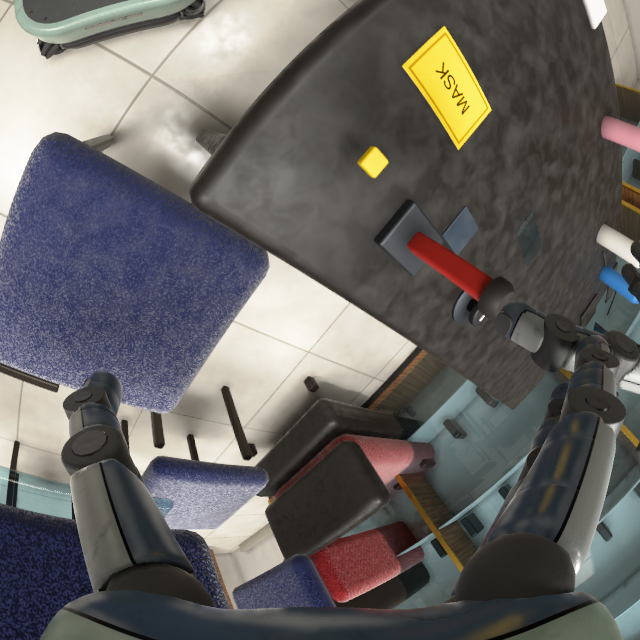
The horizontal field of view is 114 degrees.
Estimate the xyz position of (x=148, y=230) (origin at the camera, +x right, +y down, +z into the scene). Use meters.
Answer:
(-0.271, -0.141, 0.444)

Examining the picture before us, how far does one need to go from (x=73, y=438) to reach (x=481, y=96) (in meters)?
0.493

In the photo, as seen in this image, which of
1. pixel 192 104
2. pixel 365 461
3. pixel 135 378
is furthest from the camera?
pixel 365 461

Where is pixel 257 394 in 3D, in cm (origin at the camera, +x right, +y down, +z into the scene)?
(-32.2, 38.4, 160.2)

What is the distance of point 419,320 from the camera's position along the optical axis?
51.9 cm

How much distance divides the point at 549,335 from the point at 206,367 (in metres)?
1.402

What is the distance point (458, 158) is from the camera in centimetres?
35.9

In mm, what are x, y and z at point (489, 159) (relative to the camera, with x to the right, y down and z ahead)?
(246, -233, 381)

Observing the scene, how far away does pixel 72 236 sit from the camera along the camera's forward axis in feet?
1.264

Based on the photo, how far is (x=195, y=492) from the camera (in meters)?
0.932

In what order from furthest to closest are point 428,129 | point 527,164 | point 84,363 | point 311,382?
1. point 311,382
2. point 84,363
3. point 527,164
4. point 428,129

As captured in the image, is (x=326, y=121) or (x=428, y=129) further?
(x=428, y=129)

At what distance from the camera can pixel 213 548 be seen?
2.803 metres

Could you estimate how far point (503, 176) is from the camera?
41.2 cm

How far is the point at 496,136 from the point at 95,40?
95.0 centimetres

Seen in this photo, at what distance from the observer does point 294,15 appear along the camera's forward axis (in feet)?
2.242

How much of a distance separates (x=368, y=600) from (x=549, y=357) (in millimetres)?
1774

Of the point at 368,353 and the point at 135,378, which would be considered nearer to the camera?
the point at 135,378

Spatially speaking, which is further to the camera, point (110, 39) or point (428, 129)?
point (110, 39)

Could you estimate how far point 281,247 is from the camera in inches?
13.25

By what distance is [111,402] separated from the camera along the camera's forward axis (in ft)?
0.338

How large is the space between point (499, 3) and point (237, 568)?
451.4cm

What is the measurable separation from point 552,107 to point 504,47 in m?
0.177
